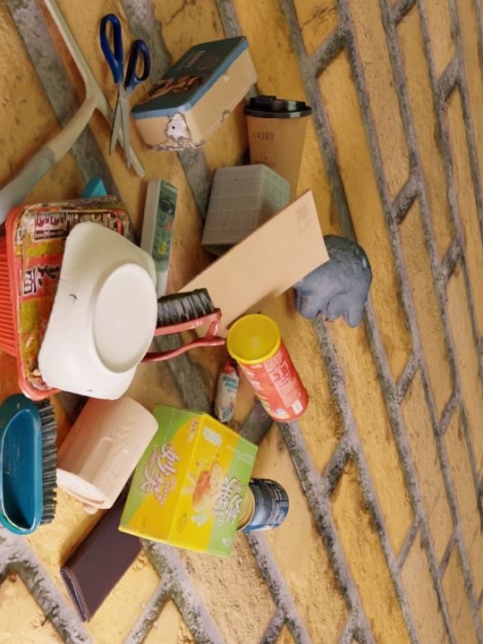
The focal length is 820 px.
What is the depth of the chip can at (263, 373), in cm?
115.0
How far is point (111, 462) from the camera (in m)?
0.866
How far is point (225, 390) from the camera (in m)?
1.122
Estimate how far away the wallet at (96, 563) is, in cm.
96.2
